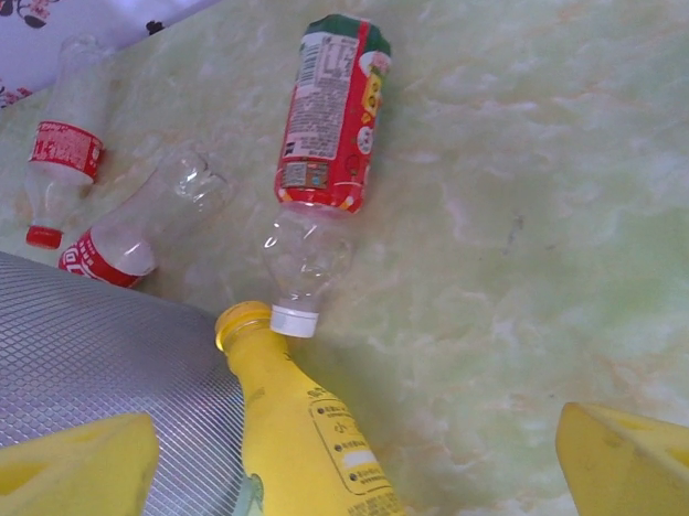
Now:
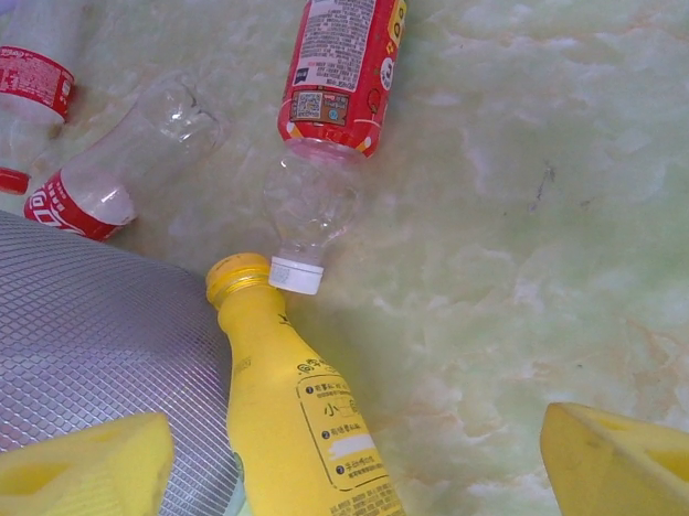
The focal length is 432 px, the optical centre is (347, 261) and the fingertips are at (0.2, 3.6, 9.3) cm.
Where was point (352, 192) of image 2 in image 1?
[344, 243]
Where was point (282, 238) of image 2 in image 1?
[280, 288]
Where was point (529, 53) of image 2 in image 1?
[497, 115]
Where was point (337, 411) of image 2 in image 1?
[345, 429]
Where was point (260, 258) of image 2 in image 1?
[263, 305]
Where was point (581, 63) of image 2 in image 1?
[541, 124]
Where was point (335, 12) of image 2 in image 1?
[315, 94]
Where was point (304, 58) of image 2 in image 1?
[291, 134]
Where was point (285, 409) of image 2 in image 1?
[299, 427]
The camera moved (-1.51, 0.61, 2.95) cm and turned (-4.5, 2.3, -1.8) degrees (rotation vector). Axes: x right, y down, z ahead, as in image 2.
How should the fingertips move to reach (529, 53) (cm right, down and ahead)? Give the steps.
Match in image 1: (497, 115)
Lens distortion: small
With the camera's turn undone = (497, 115) rotated by (4.5, -2.3, 1.8) degrees = (487, 83)
Shift in x = 487 - 529 = -42 px
Pixels from centre = 487 - 347 = 140 px
Depth = (focal length * move right - pixels from centre * move ahead) / shift = (432 * (-1.51) - 140 * 2.95) / (-42) = (-652.32 - 413) / (-42) = -1065.32 / (-42) = 25.4 cm
Right of the camera ~ 10.9 cm
Down from the camera ~ -12.4 cm
From the fingertips = (right, down, depth) - fingertips = (10.9, -12.4, 25.4) - (0.2, 3.6, 9.3) = (10.7, -16.0, 16.1) cm
Would the fingertips close on that exact spot? no
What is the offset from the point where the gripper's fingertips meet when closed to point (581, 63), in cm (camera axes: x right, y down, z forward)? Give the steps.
Match in image 1: (541, 124)
Lens distortion: small
With the camera's turn undone = (541, 124) rotated by (4.5, -2.3, 1.8) degrees = (530, 94)
Shift in x = 530 - 581 = -51 px
Pixels from centre = 530 - 347 = 183 px
Depth = (focal length * move right - pixels from centre * move ahead) / shift = (432 * (-1.51) - 183 * 2.95) / (-51) = (-652.32 - 539.85) / (-51) = -1192.17 / (-51) = 23.4 cm
Right of the camera ~ 12.9 cm
Down from the camera ~ -10.8 cm
From the fingertips = (right, down, depth) - fingertips = (12.9, -10.8, 23.4) - (0.2, 3.6, 9.3) = (12.7, -14.4, 14.1) cm
Would the fingertips close on that exact spot? no
